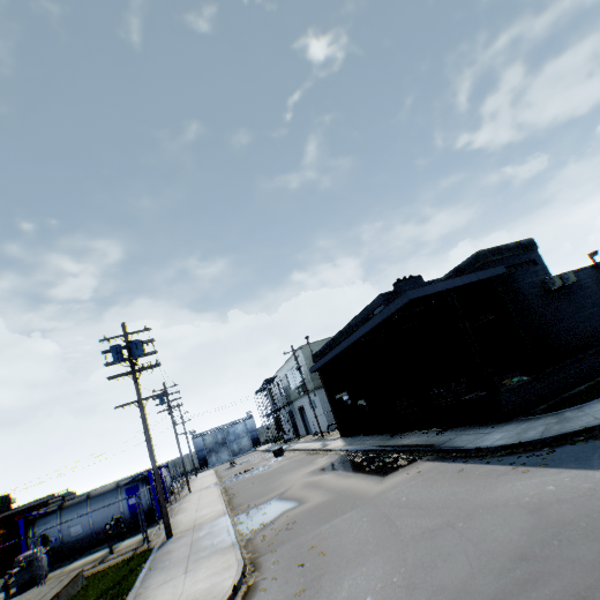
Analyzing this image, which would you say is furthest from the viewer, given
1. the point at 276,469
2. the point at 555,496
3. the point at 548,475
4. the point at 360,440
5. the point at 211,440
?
the point at 211,440

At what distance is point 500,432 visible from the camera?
40.2 feet

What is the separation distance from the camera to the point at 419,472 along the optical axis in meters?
11.9

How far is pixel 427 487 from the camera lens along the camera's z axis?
398 inches

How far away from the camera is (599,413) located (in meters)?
10.0

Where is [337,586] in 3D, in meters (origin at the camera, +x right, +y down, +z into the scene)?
(0.70, 5.23, 6.59)

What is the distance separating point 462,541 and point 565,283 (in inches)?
626

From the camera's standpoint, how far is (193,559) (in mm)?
11230

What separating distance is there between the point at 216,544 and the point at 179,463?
61.1 meters

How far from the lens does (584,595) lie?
4.10 m

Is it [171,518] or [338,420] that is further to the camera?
[338,420]

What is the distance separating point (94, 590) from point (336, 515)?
8.15 m

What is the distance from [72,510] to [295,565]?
1993 centimetres

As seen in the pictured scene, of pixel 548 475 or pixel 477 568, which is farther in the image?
pixel 548 475

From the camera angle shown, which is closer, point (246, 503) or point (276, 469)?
point (246, 503)

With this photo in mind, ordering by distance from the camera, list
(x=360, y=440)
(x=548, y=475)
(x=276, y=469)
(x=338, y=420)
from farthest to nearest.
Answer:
(x=338, y=420)
(x=276, y=469)
(x=360, y=440)
(x=548, y=475)

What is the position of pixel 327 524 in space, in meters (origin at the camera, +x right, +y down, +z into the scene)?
(0.80, 6.37, 10.28)

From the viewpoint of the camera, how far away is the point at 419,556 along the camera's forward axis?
6493 millimetres

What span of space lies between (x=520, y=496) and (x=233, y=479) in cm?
2870

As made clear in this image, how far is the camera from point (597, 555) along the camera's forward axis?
4683mm

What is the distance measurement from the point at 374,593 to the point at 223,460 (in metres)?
68.4

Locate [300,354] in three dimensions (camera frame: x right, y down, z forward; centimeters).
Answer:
(21, 652, 4270)

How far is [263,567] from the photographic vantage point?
8.94 meters
